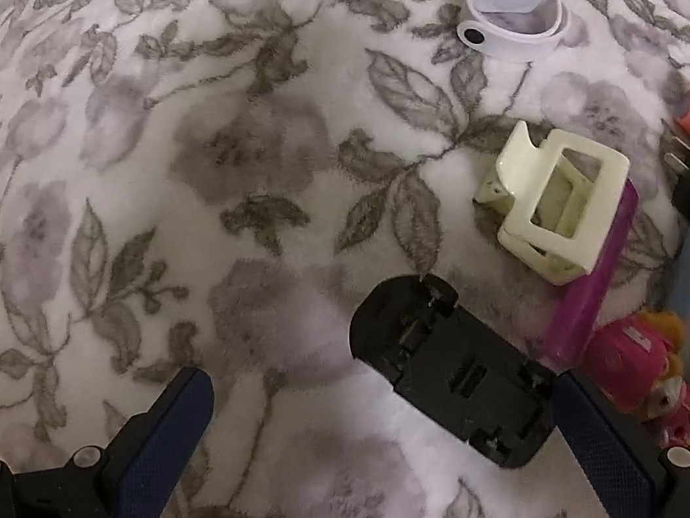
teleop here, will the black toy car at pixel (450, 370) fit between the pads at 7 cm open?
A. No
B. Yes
B

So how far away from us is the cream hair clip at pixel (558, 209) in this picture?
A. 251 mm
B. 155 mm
B

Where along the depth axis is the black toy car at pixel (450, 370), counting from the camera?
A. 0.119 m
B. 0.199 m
A

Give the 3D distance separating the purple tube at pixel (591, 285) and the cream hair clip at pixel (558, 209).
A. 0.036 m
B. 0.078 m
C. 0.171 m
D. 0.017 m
A

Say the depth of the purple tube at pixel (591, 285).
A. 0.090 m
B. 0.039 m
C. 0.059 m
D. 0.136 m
D

